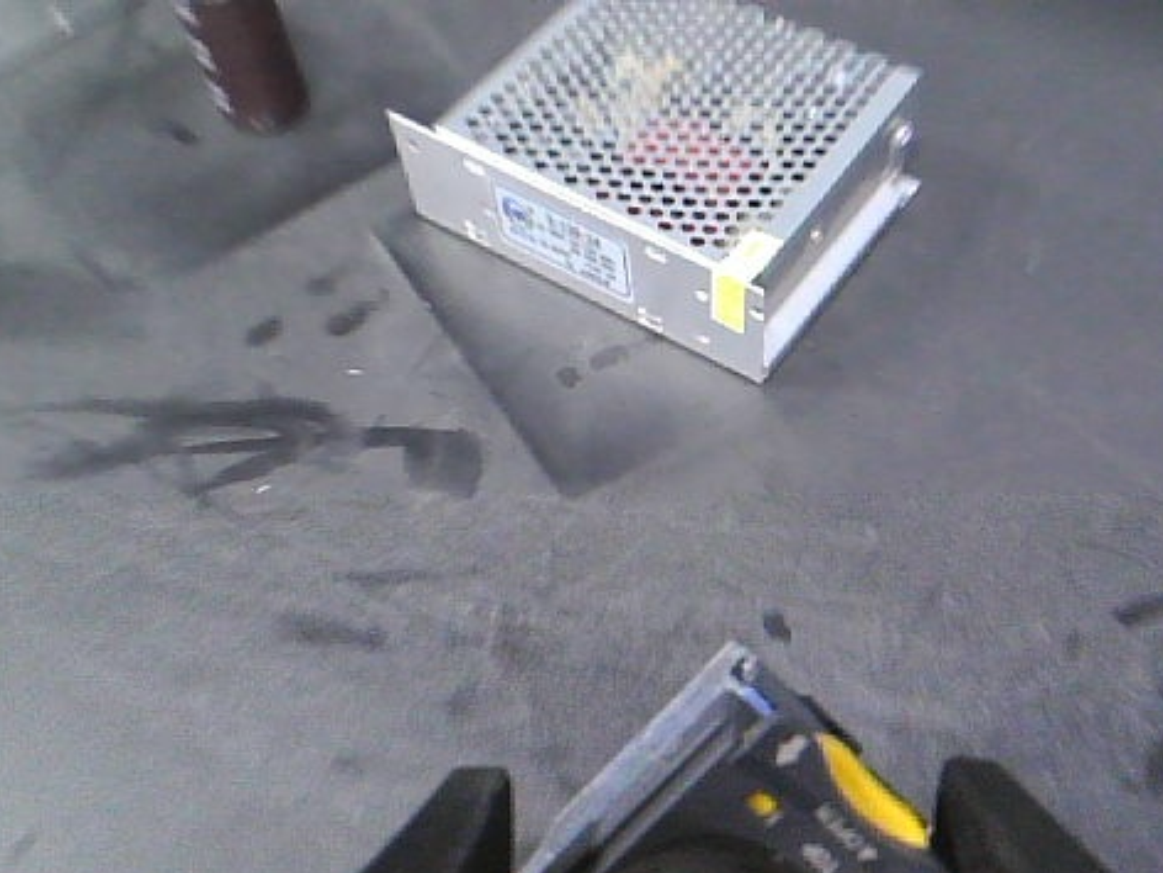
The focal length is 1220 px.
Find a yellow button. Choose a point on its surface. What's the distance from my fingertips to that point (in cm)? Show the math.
Where the fingertips would meet: at (725, 855), depth ≈ 12.0 cm
Yellow button: at (858, 782), depth ≈ 11.1 cm
Forward = object depth − fingertip depth = 11.1 − 12.0 = -0.9 cm
Right of the fingertips ≈ 1.2 cm
Down from the fingertips ≈ -0.9 cm
Distance = √(forward² + right² + down²) = √((-0.9)² + 1.2² + (-0.9)²) = 1.7 cm
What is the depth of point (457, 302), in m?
0.372
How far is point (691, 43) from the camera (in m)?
0.374
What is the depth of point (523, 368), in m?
0.358
